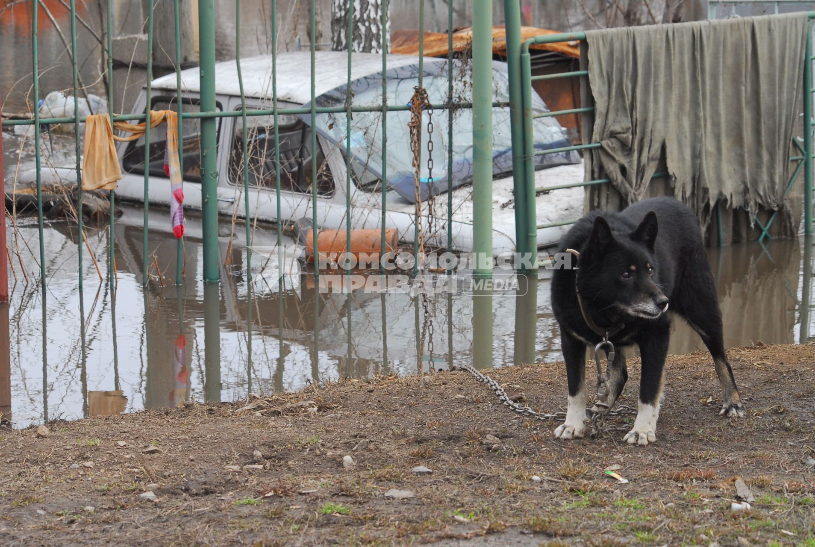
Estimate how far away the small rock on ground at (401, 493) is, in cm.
673.8
